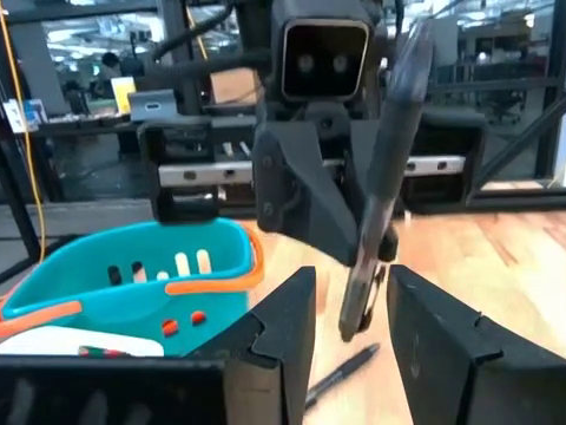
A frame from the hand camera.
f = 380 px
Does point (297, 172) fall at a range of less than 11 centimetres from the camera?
No

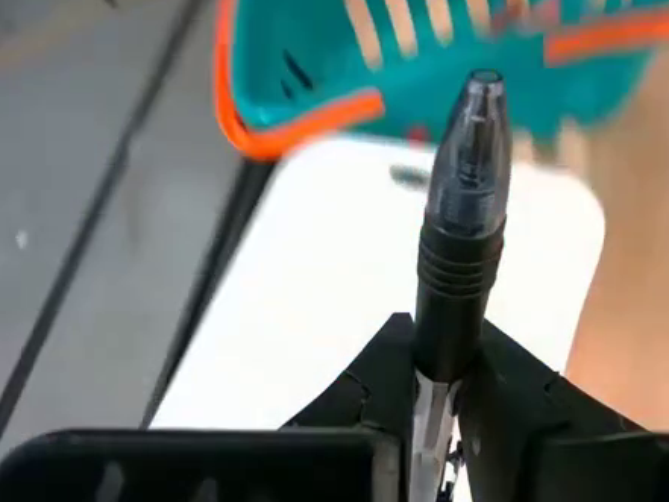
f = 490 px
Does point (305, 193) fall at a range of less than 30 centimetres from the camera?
Yes

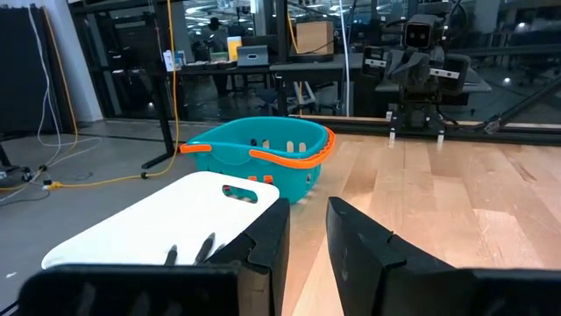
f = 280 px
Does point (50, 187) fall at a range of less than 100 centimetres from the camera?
No

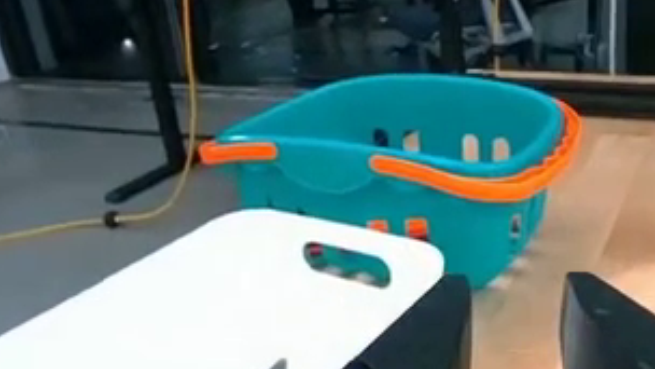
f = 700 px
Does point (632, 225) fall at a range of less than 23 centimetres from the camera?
No

